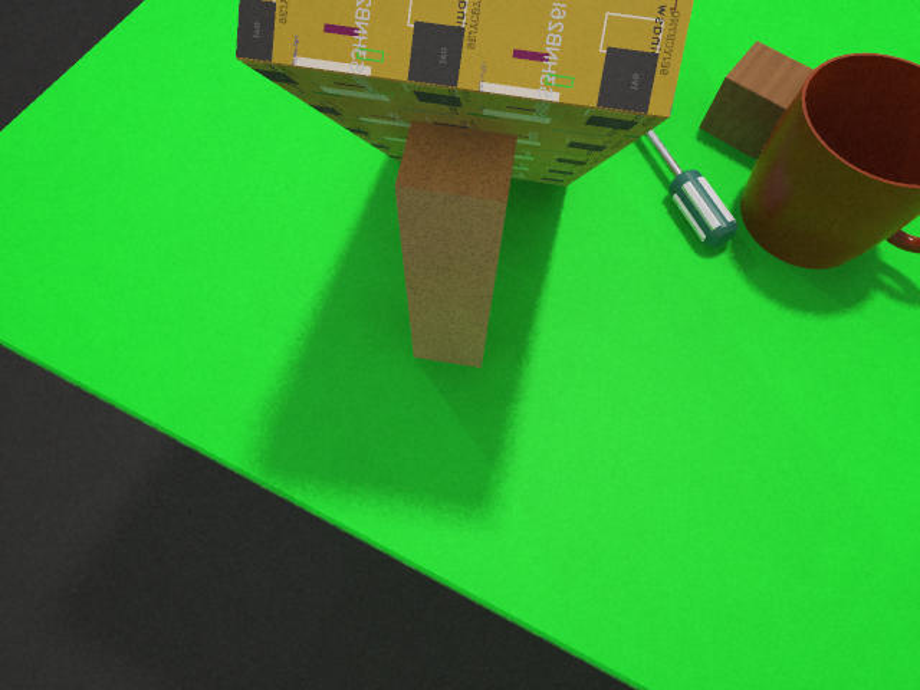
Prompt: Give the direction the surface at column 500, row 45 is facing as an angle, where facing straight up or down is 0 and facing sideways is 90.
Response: 36°

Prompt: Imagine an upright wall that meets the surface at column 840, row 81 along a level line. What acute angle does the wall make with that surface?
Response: 1°

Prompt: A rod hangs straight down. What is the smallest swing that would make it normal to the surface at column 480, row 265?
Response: 90°

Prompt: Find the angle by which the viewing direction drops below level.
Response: 66°

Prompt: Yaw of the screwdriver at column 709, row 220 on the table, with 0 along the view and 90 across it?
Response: 26°

